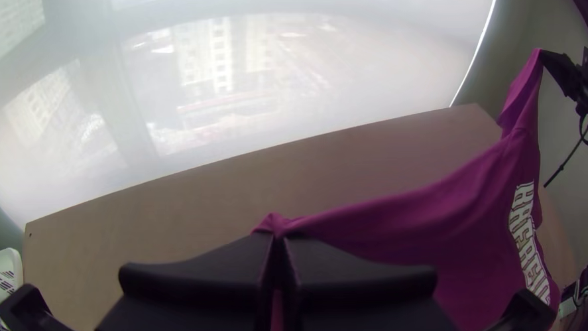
How far are the surface at x=201, y=10 and the surface at x=279, y=21 from each other (centimetres)? Tell me briefly.
Answer: It comes to 15.7 centimetres.
How far are the surface at x=193, y=30 and the surface at x=206, y=3 from each other (centimetres)? Tell me briefly.
Answer: It comes to 5.5 centimetres.
How far are the surface at x=436, y=170 and the surface at x=282, y=172 from each other (centimetres)? Tell me briefly.
Answer: It comes to 26.2 centimetres.
From the camera, how far is the surface at x=436, y=170 (centimetres)? Tell me briefly.
Answer: Roughly 33.5 centimetres.
What's the camera's distance to the surface at x=206, y=3 (centimetres)? Tell me briefly.
Answer: It's about 30.5 centimetres away.
Camera distance of the surface at x=201, y=10 (centimetres)? Tell me briefly.
Answer: About 31.0 centimetres.
Is the surface at x=279, y=21 further away from the camera than the surface at x=282, y=172?
Answer: Yes
Give me the depth of the surface at x=193, y=30. I need it in centimetres. Tell me briefly.
Answer: Roughly 33.1 centimetres.
